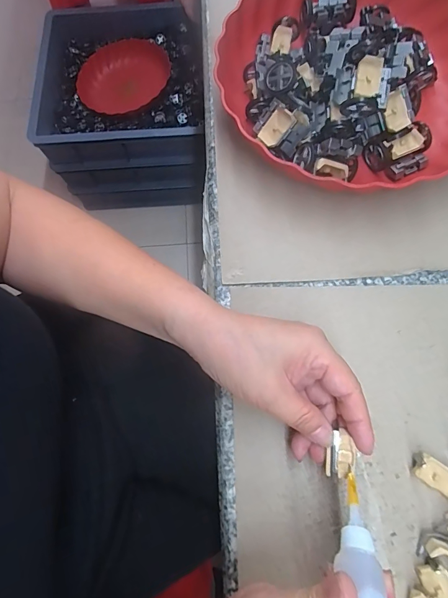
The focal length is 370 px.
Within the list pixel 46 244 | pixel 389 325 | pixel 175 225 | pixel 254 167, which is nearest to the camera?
pixel 46 244

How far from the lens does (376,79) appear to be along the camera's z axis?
277 mm

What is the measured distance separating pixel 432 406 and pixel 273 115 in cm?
26.2

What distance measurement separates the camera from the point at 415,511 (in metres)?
0.275

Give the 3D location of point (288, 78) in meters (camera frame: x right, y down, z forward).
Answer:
(0.054, -0.185, 0.293)

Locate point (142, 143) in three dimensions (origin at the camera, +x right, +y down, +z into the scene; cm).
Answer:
(-20.0, -38.1, 84.8)

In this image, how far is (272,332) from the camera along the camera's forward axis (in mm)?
240

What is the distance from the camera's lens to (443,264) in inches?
12.36

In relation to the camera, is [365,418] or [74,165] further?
[74,165]

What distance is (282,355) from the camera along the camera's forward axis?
23.5cm

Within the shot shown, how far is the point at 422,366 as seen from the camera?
296 mm

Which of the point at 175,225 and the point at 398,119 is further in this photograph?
the point at 175,225

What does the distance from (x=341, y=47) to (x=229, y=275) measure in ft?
0.737

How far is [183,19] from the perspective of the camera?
949 millimetres

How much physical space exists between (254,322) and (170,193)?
36.90 inches

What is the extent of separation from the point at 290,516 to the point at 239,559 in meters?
0.044

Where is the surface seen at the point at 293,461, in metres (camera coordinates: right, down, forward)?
(0.049, 0.115, 0.279)

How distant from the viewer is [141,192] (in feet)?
3.547

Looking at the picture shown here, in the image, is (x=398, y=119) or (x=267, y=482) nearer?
(x=267, y=482)

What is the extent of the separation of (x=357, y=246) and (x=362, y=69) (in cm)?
14.0

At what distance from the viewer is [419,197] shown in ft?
1.072

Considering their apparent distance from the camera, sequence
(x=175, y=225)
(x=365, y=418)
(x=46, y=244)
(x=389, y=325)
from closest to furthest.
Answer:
1. (x=365, y=418)
2. (x=46, y=244)
3. (x=389, y=325)
4. (x=175, y=225)
